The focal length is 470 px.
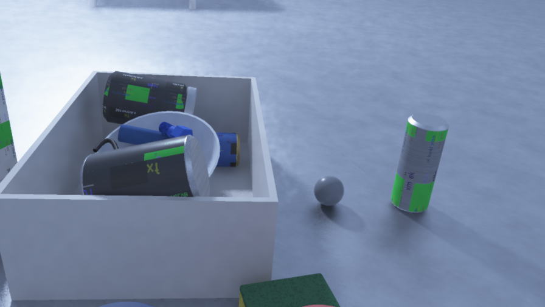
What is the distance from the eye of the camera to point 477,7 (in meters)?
2.547

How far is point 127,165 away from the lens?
446 mm

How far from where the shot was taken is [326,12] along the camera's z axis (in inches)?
81.41

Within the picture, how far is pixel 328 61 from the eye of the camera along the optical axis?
1.359 meters

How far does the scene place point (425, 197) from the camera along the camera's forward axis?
0.657 metres

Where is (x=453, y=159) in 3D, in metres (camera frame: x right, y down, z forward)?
(0.319, 0.011, 0.835)

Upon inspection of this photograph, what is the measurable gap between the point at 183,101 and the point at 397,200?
335 millimetres

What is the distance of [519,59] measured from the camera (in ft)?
5.044

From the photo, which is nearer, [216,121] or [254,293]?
[254,293]

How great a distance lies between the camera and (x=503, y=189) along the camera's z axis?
29.56 inches

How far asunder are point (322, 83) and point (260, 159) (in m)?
0.636

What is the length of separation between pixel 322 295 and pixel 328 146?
41.2 cm

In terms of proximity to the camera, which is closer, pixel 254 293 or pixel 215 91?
pixel 254 293

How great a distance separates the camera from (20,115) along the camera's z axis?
0.873 m

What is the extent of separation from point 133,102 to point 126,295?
284 millimetres

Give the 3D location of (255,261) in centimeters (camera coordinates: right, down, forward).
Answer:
(-1.7, 10.9, 47.9)

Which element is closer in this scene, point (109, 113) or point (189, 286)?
point (189, 286)
